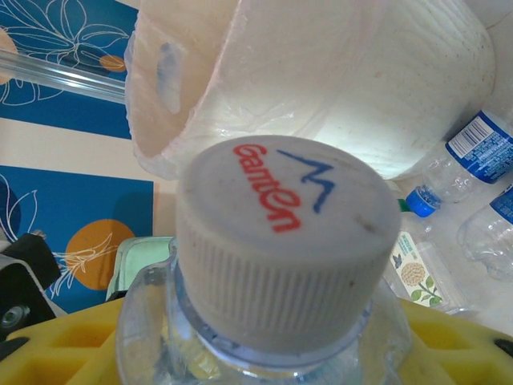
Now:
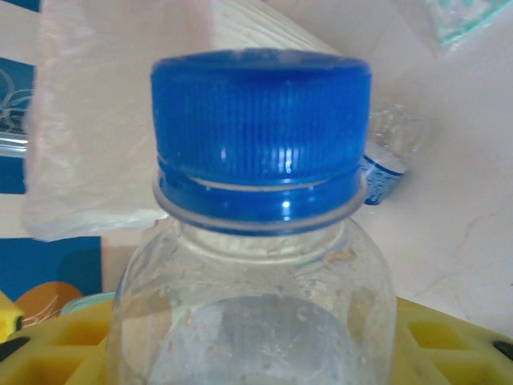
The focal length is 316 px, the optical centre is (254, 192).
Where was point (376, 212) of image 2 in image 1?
[482, 192]
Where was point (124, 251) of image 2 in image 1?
[172, 199]
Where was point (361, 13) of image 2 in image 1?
out of view
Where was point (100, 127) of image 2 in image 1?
[274, 65]
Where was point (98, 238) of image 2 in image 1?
[152, 183]
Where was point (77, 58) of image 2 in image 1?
out of view
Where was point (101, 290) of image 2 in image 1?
[151, 234]
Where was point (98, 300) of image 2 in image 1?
[154, 242]
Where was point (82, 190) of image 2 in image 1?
[235, 131]
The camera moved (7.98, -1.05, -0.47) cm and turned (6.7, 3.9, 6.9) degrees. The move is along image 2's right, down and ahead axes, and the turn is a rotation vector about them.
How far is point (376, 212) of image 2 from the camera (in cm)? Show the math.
Same point in image 1: (482, 192)
Lens distortion: small
Corrected for the turn = (482, 192) rotated by (-6.7, -3.9, -6.9) degrees = (452, 203)
Parallax in x = 452 - 376 = 76 px
Pixels from centre = 452 - 254 = 198 px
Depth = (focal length * move right - pixels from centre * move ahead) / parallax = (316 * 7.98 - 198 * (-0.47)) / 76 = (2521.68 - (-93.06)) / 76 = 2614.74 / 76 = 34.4 cm
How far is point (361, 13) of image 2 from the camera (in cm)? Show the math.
Same point in image 1: out of view, so can't triangulate
Estimated depth: about 36.3 cm
